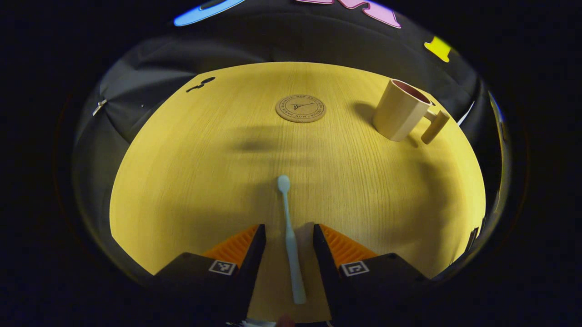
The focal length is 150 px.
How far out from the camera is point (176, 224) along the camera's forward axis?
0.142 meters

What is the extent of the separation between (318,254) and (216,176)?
0.163m

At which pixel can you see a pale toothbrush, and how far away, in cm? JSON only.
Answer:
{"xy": [288, 236], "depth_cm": 13.5}

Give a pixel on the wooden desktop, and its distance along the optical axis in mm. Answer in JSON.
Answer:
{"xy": [191, 172], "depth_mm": 183}

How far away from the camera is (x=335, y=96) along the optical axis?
0.265 m

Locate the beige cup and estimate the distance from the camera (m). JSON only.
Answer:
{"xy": [400, 111], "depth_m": 0.148}

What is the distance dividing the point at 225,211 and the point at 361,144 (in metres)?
0.216

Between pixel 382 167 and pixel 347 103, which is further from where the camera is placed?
pixel 347 103

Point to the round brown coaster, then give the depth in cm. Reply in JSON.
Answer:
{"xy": [300, 108], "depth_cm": 24.2}

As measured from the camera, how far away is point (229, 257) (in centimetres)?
7.8

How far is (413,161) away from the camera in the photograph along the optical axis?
0.594ft

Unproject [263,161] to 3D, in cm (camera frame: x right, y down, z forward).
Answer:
(-3.5, -0.9, 19.0)

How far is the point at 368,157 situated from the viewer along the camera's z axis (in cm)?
18.7

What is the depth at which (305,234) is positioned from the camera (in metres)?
0.140

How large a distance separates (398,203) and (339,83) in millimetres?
330

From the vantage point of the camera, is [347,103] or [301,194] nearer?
[301,194]

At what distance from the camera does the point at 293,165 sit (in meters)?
0.186

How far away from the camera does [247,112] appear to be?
0.799 feet

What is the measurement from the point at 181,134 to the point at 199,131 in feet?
0.157

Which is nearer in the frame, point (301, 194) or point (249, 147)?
point (301, 194)

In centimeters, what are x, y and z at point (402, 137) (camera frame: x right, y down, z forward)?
(19.1, -5.6, 18.7)
